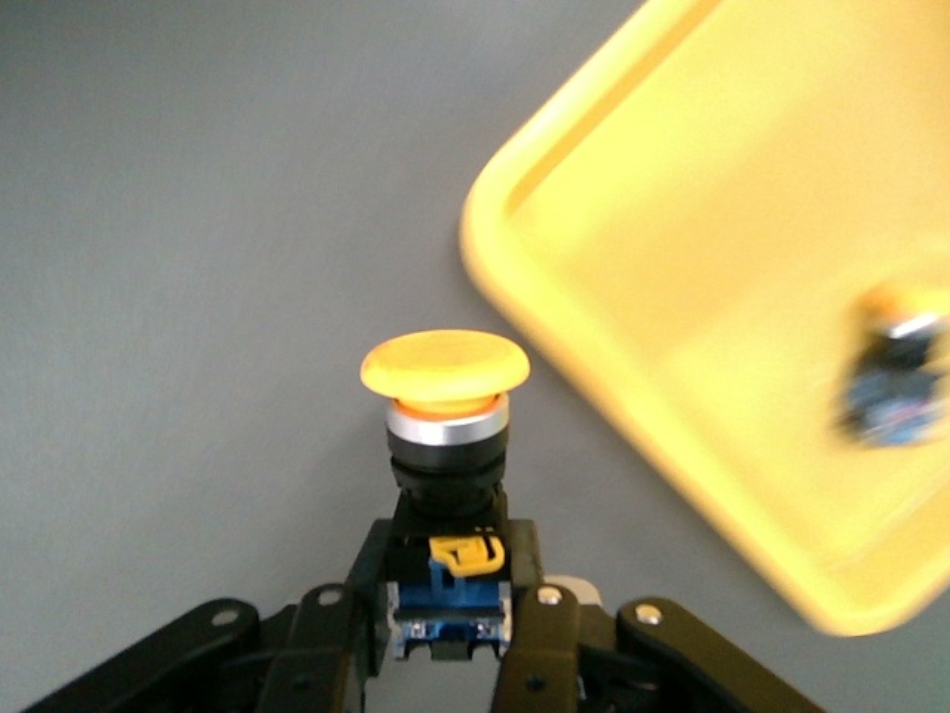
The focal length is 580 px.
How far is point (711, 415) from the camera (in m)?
0.308
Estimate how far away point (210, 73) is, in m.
0.240
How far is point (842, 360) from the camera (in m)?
0.310
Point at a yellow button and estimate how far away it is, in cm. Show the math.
Pixel: (443, 372)
Edge pixels: (361, 373), (527, 373)
Span in the image = 527 − 361 = 166 px
Physical span ≈ 3.9 cm
Depth = focal length × physical span / span in the image = 580 × 3.9 / 166 = 13.6 cm
